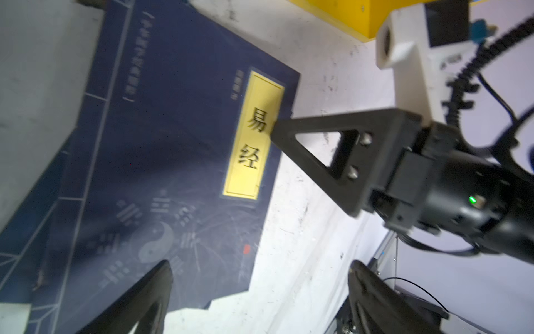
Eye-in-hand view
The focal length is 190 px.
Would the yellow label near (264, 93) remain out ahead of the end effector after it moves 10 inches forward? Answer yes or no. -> no
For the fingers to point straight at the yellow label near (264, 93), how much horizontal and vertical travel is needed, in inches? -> right 0.2, up 2.6
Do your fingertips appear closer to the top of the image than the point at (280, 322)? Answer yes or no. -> yes
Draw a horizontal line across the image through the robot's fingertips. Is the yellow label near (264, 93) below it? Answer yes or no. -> no
